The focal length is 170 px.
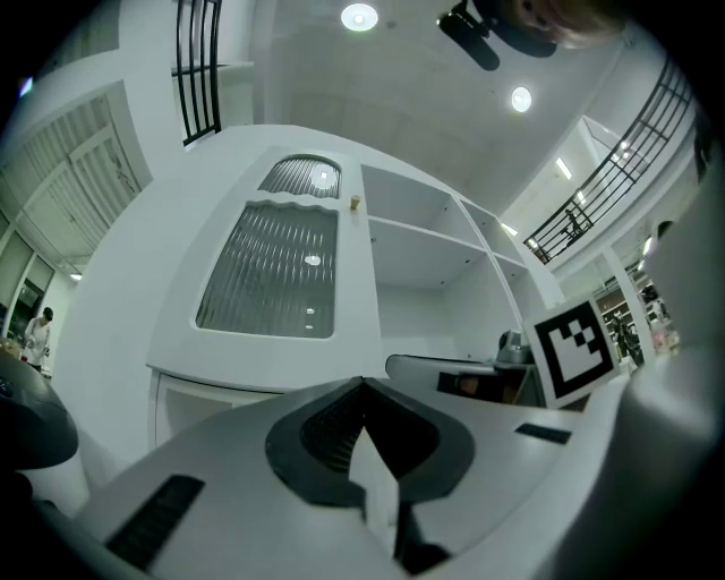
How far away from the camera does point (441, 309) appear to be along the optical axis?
0.598 m

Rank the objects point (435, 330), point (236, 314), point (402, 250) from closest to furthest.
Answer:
1. point (236, 314)
2. point (402, 250)
3. point (435, 330)

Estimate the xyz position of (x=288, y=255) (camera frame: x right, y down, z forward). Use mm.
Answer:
(-114, -54, 247)

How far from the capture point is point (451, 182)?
13.427 ft

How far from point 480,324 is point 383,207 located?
556 mm

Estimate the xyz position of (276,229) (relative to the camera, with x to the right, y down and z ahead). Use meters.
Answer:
(-0.146, -0.105, 0.265)

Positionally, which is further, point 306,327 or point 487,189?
point 487,189

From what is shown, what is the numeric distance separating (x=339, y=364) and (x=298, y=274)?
0.443ft

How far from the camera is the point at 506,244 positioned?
0.613m

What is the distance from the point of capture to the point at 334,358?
189 millimetres

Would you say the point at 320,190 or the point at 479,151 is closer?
the point at 320,190

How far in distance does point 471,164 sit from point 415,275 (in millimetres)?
5389

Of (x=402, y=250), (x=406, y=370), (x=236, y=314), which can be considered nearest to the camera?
(x=406, y=370)

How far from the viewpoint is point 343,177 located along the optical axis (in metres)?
0.392

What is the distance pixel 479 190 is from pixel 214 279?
234.41 inches

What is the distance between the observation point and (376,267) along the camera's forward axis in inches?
19.76

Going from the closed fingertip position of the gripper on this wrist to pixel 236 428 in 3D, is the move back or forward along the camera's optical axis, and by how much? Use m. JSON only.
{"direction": "back", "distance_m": 0.063}

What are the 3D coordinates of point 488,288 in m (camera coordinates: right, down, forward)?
(0.370, -0.007, 0.436)

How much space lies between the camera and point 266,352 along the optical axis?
6.73 inches

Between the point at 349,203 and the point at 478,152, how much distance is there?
5.518 m

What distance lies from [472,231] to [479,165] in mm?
5303

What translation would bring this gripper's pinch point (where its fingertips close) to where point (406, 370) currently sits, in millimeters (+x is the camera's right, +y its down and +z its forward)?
(34, 25, 46)

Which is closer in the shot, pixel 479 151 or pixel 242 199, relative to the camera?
pixel 242 199

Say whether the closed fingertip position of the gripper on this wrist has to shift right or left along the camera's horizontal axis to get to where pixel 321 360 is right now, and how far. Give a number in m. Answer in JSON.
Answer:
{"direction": "left", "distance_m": 0.055}

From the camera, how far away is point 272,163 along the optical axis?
360mm

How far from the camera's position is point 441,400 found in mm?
71

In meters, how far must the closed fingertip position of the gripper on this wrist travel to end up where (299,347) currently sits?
0.110
